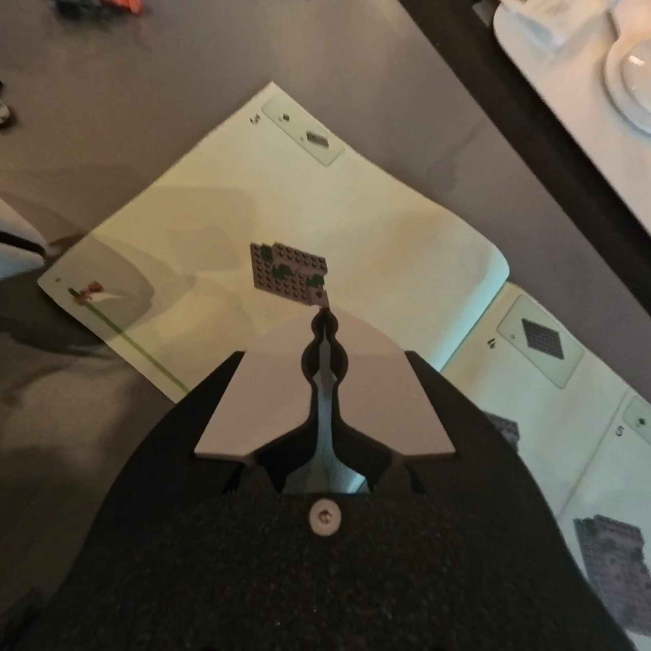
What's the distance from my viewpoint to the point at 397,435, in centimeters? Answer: Roughly 6.8 cm
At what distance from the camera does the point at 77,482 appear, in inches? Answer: Roughly 5.1 in
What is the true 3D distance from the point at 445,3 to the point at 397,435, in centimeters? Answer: Roughly 29.9 cm
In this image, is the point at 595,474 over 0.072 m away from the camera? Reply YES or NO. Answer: YES
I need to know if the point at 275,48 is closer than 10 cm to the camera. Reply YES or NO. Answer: NO
